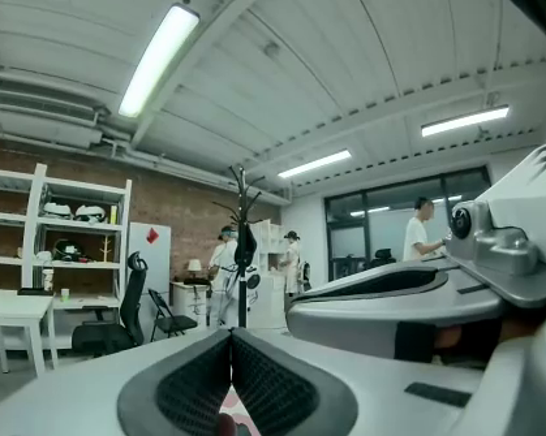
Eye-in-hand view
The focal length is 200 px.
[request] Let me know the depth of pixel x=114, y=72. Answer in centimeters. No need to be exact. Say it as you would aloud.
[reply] one hundred thirty-two centimetres
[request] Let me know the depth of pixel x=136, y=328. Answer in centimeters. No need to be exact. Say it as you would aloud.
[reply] one hundred twenty-four centimetres
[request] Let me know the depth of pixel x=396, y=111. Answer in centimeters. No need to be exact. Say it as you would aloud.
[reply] two hundred nineteen centimetres
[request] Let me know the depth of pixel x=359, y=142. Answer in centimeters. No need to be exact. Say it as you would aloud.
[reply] three hundred thirty centimetres
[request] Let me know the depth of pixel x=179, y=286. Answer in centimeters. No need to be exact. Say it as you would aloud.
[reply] two hundred sixty centimetres
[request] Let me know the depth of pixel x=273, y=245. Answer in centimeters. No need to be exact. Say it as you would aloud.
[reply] four hundred forty-two centimetres
